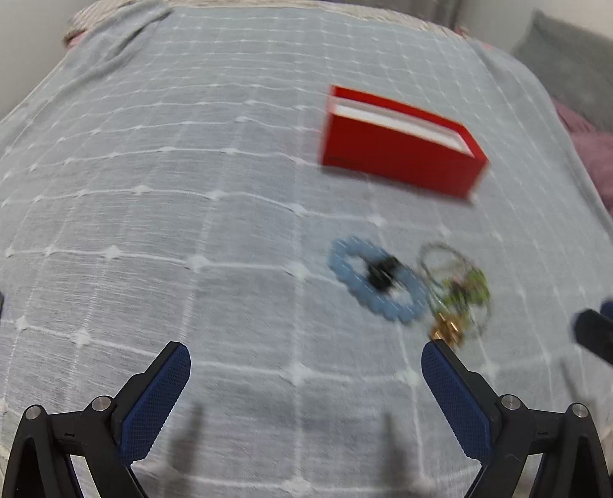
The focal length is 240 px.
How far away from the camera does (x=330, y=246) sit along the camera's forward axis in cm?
19.8

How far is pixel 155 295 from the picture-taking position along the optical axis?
0.152 meters

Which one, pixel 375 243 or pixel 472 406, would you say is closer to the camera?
pixel 472 406

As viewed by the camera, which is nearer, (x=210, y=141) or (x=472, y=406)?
(x=472, y=406)

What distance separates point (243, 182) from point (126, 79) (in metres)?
0.523

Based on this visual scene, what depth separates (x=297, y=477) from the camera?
10.3 cm

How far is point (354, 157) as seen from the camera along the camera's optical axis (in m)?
0.252

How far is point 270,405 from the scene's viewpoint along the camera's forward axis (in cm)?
12.6

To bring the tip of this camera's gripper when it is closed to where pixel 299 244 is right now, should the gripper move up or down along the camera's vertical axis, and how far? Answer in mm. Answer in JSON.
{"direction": "up", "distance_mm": 41}

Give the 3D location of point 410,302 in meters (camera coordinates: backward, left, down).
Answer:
(-0.177, -0.071, 0.033)

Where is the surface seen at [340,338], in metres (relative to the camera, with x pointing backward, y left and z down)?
(-0.156, -0.020, 0.049)

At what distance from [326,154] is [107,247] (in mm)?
211

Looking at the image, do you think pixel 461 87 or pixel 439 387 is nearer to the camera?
pixel 439 387

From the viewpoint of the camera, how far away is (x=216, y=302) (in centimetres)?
15.8

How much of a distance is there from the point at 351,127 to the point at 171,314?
21.0cm

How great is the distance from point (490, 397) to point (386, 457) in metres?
0.083

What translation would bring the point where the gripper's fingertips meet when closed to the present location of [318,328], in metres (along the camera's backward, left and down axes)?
(-0.027, -0.007, 0.009)

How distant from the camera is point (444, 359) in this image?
0.087 meters

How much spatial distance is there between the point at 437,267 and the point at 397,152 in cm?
11.7

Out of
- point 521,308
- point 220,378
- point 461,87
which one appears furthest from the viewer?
point 461,87

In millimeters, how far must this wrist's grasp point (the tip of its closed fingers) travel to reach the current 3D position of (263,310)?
39

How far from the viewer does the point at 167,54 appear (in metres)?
0.520

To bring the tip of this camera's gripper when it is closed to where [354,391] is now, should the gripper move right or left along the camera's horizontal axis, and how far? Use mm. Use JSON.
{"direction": "right", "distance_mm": 27}

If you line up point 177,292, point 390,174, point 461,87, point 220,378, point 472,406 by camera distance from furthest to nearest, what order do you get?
point 461,87 > point 390,174 > point 177,292 > point 220,378 > point 472,406

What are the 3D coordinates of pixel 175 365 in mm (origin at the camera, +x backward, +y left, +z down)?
(-90, 50, 42)

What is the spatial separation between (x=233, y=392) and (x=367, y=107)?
309mm

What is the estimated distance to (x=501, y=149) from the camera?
1.421ft
